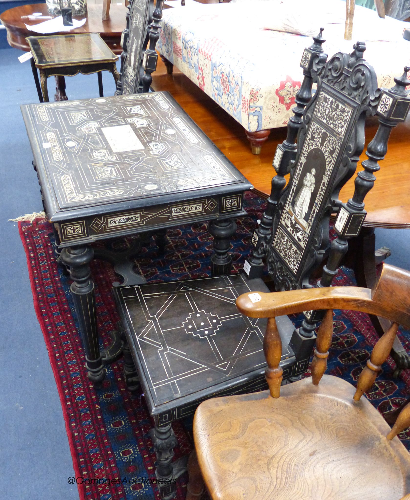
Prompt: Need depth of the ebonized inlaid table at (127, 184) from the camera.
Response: Looks like 2.05 m.

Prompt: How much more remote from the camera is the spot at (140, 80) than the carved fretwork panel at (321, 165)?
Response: Depth difference is 1.08 m.

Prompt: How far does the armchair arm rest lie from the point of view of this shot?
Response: 1.68 m or so.

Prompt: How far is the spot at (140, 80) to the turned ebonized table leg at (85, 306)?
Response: Best guess: 1.21 m.

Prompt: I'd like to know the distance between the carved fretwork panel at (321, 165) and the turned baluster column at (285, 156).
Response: Roughly 0.17 m.

